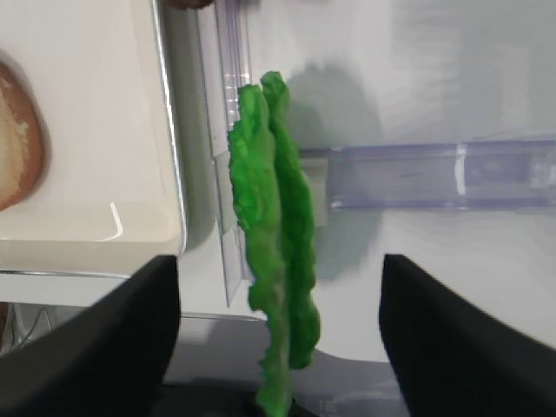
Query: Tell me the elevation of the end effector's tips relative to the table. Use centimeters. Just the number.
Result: 11.1
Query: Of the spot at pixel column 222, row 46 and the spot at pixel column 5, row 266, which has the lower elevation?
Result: spot at pixel column 222, row 46
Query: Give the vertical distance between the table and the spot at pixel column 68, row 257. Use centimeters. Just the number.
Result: 1.5
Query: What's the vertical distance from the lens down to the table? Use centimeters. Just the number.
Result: 21.8
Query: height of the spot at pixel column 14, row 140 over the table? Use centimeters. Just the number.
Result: 2.0
